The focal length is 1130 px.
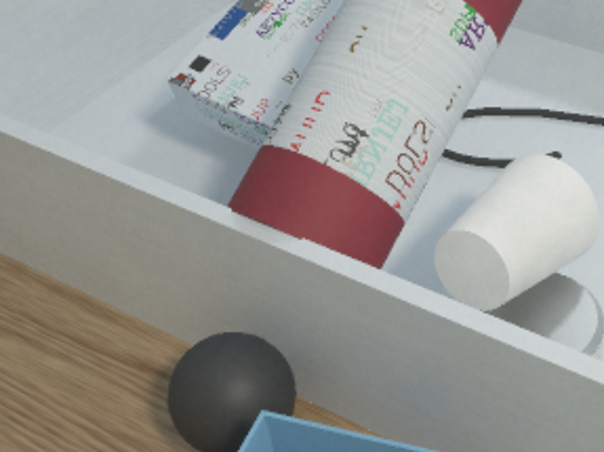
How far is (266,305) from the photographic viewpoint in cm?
61.3

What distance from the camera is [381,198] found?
586 mm

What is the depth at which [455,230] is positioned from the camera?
23.13 inches

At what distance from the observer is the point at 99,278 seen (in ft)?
2.353

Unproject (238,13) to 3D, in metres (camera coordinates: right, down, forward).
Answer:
(-0.040, -0.141, 0.769)

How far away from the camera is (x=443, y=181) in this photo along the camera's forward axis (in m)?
0.771

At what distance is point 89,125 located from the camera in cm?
87.6

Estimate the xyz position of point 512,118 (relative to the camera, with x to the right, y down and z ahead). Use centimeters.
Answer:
(15.2, -7.8, 81.3)

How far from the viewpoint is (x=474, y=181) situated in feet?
2.515

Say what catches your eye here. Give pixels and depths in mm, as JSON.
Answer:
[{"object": "cup", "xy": [518, 232], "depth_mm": 584}]

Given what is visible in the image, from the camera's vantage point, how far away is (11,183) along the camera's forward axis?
71.1 centimetres
